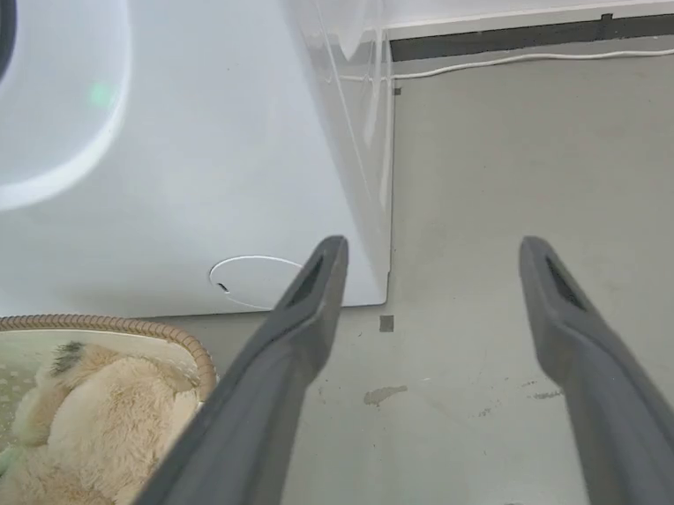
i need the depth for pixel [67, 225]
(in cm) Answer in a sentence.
The range from the camera to pixel [67, 225] is 40.2cm.
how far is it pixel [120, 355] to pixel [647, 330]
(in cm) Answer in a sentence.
The segment joining pixel [120, 355] and pixel [647, 330] has a length of 52.0cm.
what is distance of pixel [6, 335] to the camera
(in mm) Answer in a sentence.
Along the camera's viewing axis, pixel [6, 335] is 441mm out.
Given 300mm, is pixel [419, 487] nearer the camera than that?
Nope
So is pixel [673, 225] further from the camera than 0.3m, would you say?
Yep
